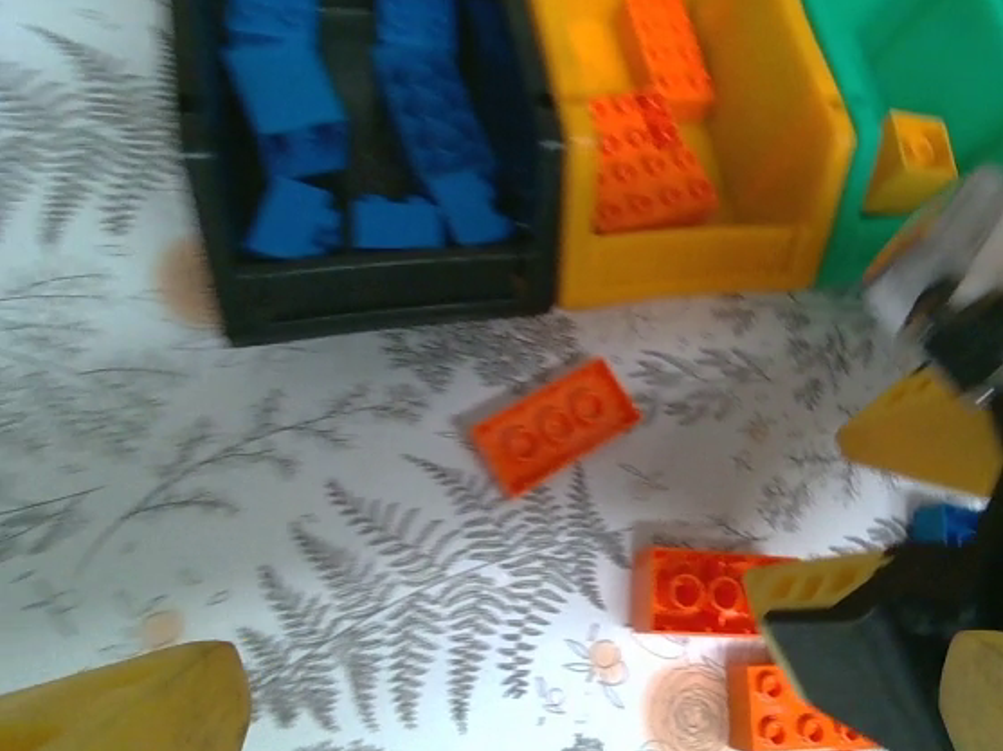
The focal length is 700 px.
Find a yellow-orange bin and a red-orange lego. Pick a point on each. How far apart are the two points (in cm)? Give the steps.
Yellow-orange bin: at (773, 144), depth: about 31.3 cm
Red-orange lego: at (568, 418), depth: about 28.1 cm
Gap in the image plane: about 15.3 cm
Depth gap = 31.3 - 28.1 = 3.2 cm
Straight-line distance = sqrt(gap in the image plane^2 + depth gap^2) = sqrt(15.3^2 + 3.2^2) = 15.6 cm
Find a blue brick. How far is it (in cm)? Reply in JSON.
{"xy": [299, 222], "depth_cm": 25.1}
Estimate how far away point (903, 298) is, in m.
0.152
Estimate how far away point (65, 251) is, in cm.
25.9
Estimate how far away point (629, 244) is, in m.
0.271
